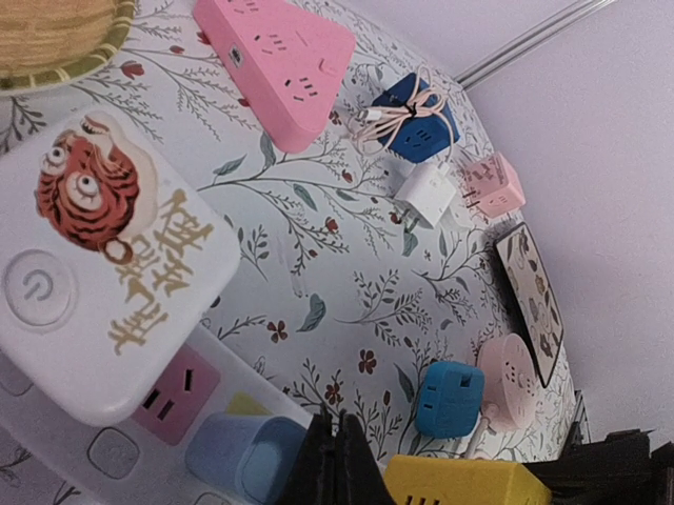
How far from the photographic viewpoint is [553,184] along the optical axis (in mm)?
634

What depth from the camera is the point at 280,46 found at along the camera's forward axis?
0.22 metres

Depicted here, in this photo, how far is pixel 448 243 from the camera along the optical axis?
0.35m

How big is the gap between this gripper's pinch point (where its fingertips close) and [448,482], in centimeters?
5.8

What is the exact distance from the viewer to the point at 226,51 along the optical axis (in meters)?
0.22

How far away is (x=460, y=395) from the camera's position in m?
0.24

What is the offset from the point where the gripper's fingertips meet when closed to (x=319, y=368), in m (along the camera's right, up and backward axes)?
(-0.008, -0.016, -0.100)

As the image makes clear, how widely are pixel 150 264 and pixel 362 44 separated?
440mm

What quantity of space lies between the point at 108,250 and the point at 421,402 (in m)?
0.23

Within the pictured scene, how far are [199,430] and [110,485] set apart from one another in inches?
1.51

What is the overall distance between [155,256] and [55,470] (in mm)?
84

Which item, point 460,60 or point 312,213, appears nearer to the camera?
point 312,213

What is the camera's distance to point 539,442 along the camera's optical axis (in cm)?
37.1

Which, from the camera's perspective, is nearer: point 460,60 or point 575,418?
point 575,418

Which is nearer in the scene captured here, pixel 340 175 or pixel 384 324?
pixel 384 324

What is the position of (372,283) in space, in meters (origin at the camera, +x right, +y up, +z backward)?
(0.027, -0.025, -0.251)

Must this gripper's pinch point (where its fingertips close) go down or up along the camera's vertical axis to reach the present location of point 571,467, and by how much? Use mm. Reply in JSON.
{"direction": "down", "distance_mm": 42}

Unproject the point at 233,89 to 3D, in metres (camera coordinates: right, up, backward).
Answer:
(-0.069, 0.109, -0.225)

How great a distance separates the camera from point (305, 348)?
0.633ft

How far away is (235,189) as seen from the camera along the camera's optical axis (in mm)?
199

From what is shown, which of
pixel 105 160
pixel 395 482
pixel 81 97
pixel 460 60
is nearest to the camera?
pixel 105 160

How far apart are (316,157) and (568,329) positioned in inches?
25.79

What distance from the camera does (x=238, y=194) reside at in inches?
7.84

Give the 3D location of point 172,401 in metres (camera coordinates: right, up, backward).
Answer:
(-0.056, -0.054, -0.108)

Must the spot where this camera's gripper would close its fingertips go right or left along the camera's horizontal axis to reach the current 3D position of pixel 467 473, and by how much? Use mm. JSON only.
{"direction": "right", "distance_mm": 49}

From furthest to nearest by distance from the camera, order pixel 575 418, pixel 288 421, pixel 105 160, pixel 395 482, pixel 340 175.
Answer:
pixel 575 418, pixel 340 175, pixel 395 482, pixel 288 421, pixel 105 160

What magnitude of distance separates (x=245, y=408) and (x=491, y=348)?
0.27 metres
